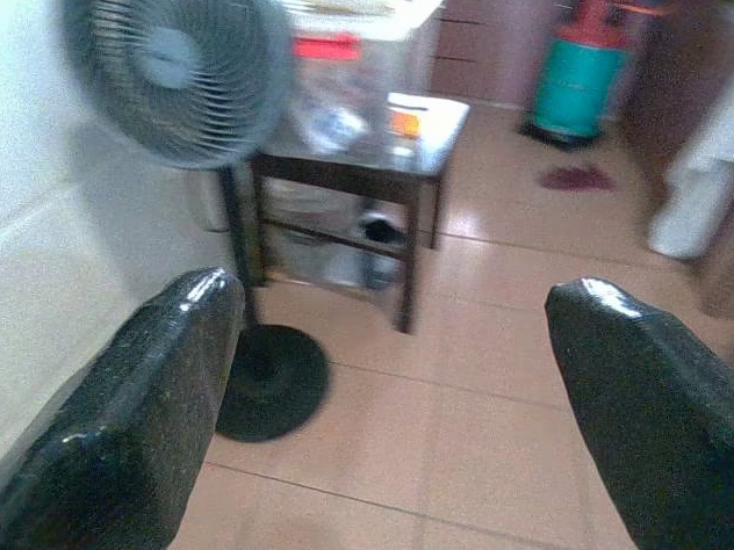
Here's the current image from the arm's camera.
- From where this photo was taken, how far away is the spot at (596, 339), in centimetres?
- It's 8.2 cm away.
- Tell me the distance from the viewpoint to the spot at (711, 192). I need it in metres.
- Depth: 1.170 m.
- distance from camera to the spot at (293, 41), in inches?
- It's roughly 20.1 in from the lens.
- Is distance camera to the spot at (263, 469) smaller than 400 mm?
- no
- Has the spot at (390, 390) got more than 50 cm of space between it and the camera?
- yes
